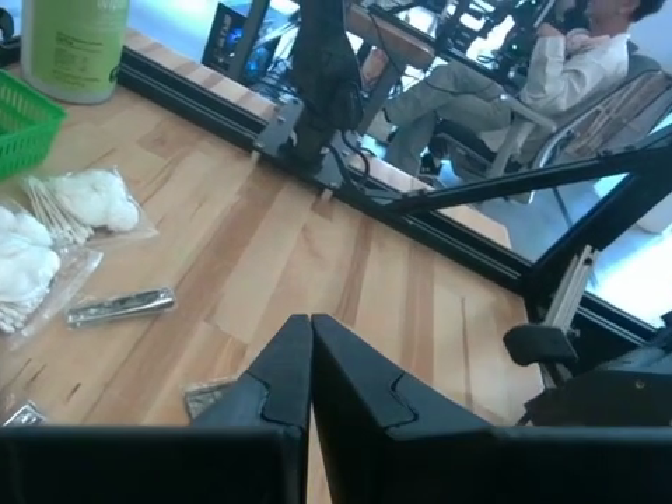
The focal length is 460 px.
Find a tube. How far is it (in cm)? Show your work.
Pixel: (122, 304)
Edges: (68, 319), (173, 296)
Size in the image = √((173 - 68)² + (319 - 296)²) = 107 px
True size ≈ 8.2 cm
Distance from the camera = focal length · true size / size in the image = 460 · 8.2 / 107 = 35.3 cm
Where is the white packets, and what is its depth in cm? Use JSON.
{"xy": [0, 259], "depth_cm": 31.8}
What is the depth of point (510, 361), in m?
0.505
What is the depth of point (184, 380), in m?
0.337
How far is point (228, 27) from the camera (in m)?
2.255
